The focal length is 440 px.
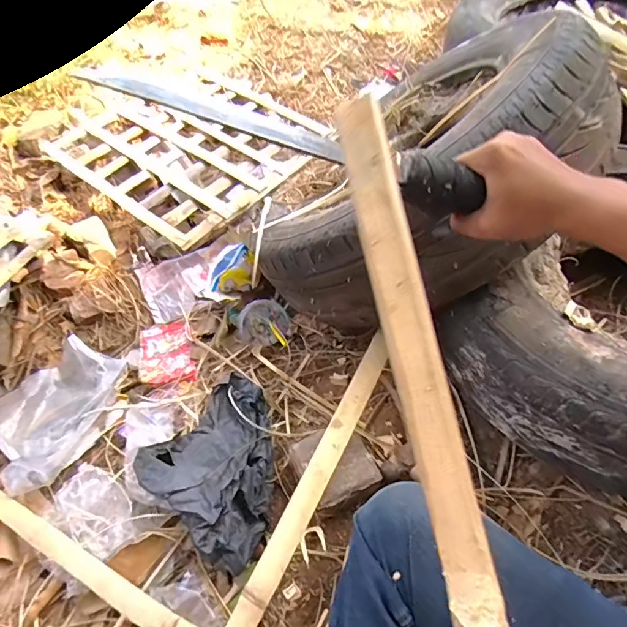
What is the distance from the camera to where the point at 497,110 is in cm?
49.3

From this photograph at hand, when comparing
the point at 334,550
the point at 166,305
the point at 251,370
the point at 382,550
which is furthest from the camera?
the point at 166,305

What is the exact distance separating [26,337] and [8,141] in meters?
0.669

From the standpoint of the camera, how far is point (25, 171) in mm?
1155

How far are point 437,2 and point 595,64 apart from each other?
1398mm

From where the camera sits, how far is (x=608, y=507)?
23.09 inches

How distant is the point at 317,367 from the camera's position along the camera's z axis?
0.785 metres

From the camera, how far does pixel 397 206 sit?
28.2 centimetres

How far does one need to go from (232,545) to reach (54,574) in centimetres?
26.0

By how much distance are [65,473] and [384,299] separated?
2.307 ft

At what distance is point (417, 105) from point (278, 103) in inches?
22.60

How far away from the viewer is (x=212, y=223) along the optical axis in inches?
37.22

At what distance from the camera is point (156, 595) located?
1.806ft

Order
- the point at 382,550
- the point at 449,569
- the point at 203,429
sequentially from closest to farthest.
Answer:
the point at 449,569
the point at 382,550
the point at 203,429

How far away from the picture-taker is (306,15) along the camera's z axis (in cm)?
155.4

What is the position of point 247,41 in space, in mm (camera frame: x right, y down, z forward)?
(-220, -898, 1452)

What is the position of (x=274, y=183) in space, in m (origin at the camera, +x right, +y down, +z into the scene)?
(-0.090, -0.297, 1.003)

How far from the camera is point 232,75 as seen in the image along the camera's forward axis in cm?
134.1

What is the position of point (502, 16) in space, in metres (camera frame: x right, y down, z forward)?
(0.525, -0.824, 1.220)

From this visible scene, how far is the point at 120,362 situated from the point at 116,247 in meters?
0.323

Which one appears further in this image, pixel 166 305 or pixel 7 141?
pixel 7 141

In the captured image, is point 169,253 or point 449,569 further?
point 169,253

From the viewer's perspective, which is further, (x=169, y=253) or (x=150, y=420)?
(x=169, y=253)
